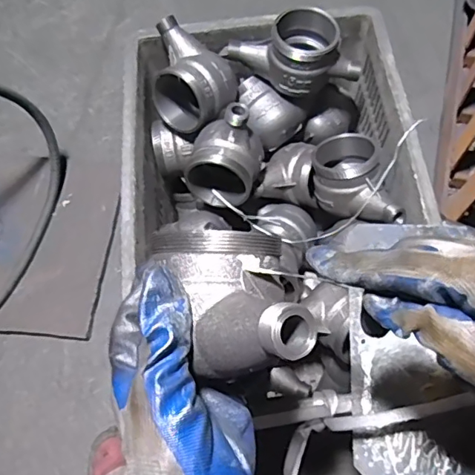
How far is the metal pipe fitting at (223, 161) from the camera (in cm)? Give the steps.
Edge pixels: (234, 102), (234, 206)
Actual size ≈ 12.0 cm
Apparent size = 206 − 102 = 104 px
Focal length ≈ 510 px
Distance from the camera = focal length × actual size ÷ apparent size = 510 × 12.0 ÷ 104 = 58.8 cm
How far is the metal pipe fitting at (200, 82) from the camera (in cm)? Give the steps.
Edge pixels: (173, 15), (173, 129)
Actual size ≈ 13.9 cm
Apparent size = 129 − 15 = 114 px
Distance from the camera = focal length × actual size ÷ apparent size = 510 × 13.9 ÷ 114 = 62.2 cm
